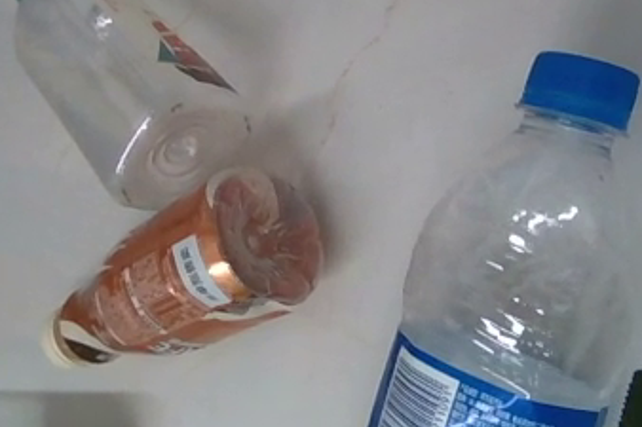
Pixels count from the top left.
Between the white-labelled bottle located at (147, 109) and the blue-capped bottle located at (506, 365), which has the larger pixel column number, counting from the image's left edge: the white-labelled bottle located at (147, 109) or the blue-capped bottle located at (506, 365)? Format: JSON
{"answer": "the blue-capped bottle"}
Which vertical edge of the frame is not the closest one to the blue-capped bottle located at (506, 365), right or left? Format: JSON
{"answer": "left"}
Sliding the camera sideways to get the white-labelled bottle located at (147, 109) out of the shot quickest, which way should it move, left or right? Format: JSON
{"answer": "right"}
